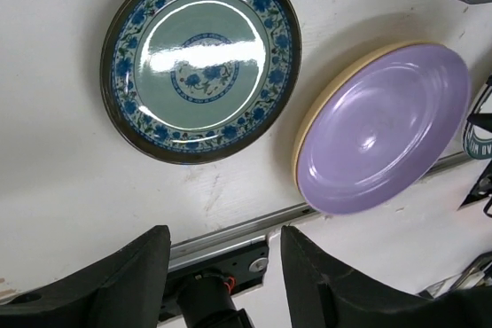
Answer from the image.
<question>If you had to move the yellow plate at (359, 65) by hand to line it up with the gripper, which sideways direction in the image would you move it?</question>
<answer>Left</answer>
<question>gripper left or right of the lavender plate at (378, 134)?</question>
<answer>Left</answer>
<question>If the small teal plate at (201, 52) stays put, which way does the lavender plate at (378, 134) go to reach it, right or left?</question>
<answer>Left</answer>
